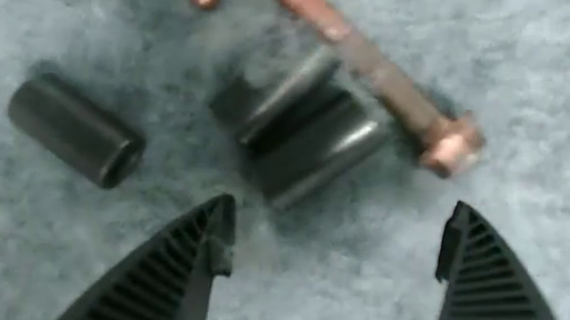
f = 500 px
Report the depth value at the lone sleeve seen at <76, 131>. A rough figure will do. ~5 in
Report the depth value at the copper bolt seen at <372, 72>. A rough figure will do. ~5 in
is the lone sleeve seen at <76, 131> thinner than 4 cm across yes
